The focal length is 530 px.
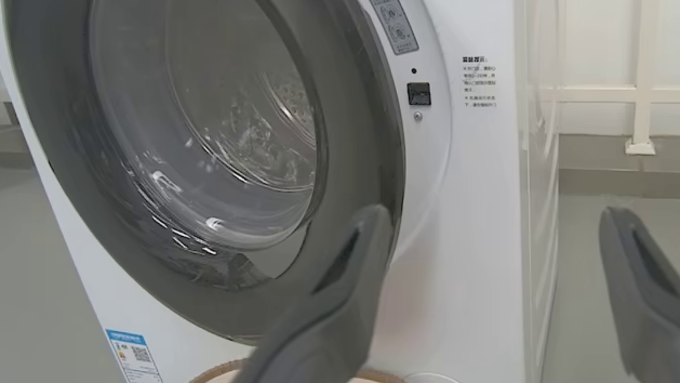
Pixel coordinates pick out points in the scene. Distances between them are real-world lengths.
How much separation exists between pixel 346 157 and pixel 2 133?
2.13m

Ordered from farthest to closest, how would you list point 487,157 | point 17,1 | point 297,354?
1. point 17,1
2. point 487,157
3. point 297,354

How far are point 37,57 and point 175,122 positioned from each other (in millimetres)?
144

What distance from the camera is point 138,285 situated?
77.6 centimetres

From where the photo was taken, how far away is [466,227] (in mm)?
525

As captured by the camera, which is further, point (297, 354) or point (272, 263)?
point (272, 263)

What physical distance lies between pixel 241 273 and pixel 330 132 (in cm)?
25.7

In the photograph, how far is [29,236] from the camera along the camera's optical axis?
5.172ft

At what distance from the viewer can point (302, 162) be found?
2.016 ft

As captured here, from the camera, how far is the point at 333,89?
0.42m

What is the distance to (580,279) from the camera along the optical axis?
0.94m

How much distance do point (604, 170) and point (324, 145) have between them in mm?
981

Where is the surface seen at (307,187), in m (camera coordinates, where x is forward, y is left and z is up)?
(0.615, 0.035, 0.005)

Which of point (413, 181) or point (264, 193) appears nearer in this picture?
point (413, 181)

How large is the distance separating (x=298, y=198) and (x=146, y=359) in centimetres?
38.7

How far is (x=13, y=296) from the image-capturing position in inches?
50.92

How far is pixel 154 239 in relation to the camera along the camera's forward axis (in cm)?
68.3

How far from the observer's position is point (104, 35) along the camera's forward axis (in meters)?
0.64

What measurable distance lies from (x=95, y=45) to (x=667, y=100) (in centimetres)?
121.1

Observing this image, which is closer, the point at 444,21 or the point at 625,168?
the point at 444,21

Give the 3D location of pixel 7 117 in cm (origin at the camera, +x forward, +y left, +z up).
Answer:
(222.2, 116.8, 26.9)

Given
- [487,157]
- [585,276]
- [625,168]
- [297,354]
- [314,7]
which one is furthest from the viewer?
[625,168]

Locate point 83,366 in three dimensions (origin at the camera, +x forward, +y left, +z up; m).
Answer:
(1.020, 0.419, -0.292)
